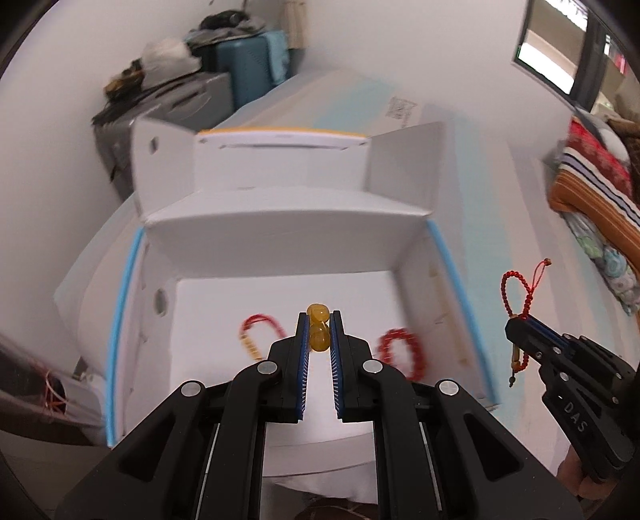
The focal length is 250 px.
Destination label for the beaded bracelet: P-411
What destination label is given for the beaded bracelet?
P-411
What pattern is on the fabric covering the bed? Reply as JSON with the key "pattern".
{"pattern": "stripes"}
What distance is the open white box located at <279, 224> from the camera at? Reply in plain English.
Around 25.7 cm.
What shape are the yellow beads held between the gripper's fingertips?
Round
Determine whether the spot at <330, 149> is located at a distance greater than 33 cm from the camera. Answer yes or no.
Yes
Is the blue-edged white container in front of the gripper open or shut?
Open
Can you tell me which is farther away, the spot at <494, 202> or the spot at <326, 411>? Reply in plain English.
The spot at <494, 202> is deeper.
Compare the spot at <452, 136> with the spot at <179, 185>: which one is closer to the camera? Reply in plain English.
The spot at <179, 185>, by the look of it.
